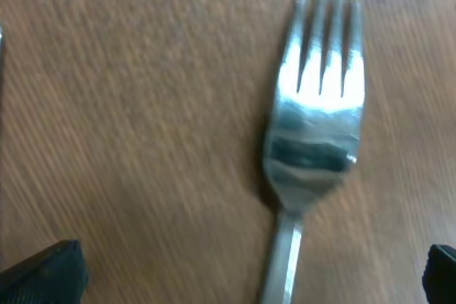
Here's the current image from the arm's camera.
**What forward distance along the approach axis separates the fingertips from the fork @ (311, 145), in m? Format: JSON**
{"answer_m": 0.025}

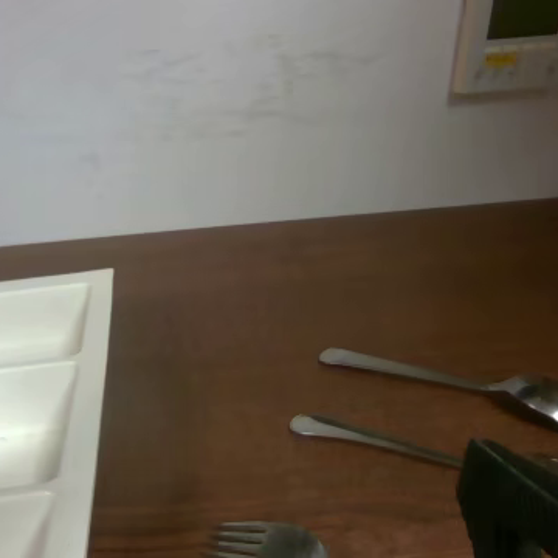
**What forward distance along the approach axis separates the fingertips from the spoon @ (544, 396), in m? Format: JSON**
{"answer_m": 0.188}

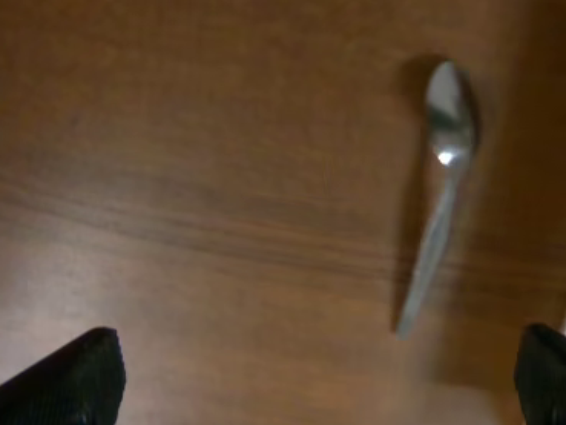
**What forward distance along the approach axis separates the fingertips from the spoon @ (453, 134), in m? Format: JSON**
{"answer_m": 0.129}

